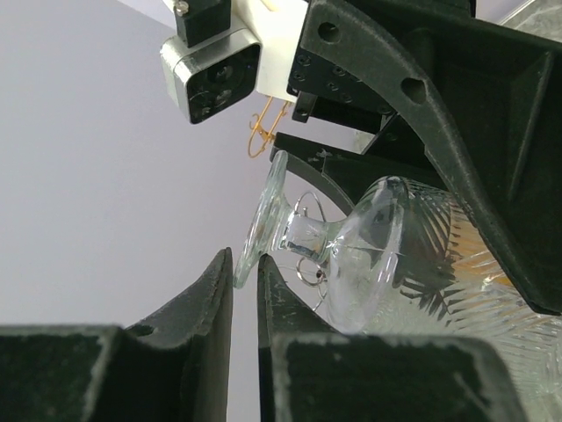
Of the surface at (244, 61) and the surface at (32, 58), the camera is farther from the surface at (32, 58).
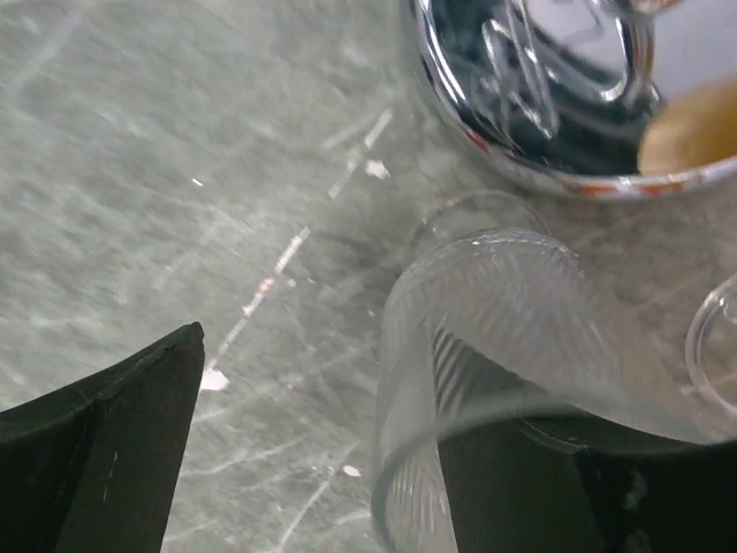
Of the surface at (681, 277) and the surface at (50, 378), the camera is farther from the surface at (50, 378).
